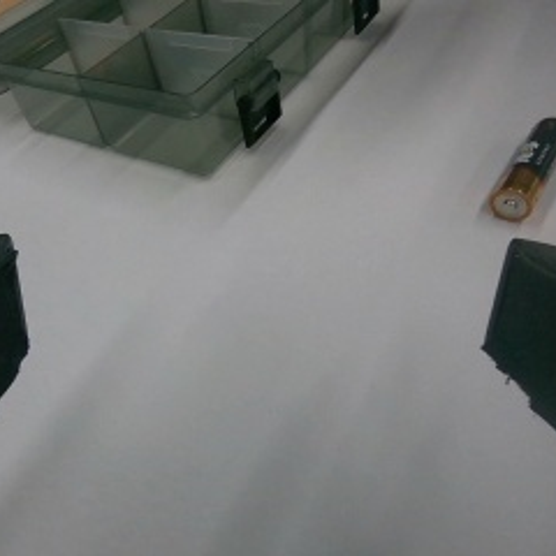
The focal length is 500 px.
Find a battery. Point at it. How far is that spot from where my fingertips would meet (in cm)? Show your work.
Where the fingertips would meet: pixel (264, 287), depth ~ 11.2 cm
Battery: pixel (515, 195), depth ~ 17.6 cm
Ahead = object depth - fingertip depth = 17.6 - 11.2 = 6.4 cm
Right of the fingertips ~ 9.4 cm
Down from the fingertips ~ -3.1 cm
Straight-line distance = sqrt(ahead**2 + right**2 + down**2) = sqrt(6.4**2 + 9.4**2 + (-3.1)**2) = 11.8 cm
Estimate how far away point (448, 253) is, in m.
0.178
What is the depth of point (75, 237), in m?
0.219
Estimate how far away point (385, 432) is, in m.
0.140
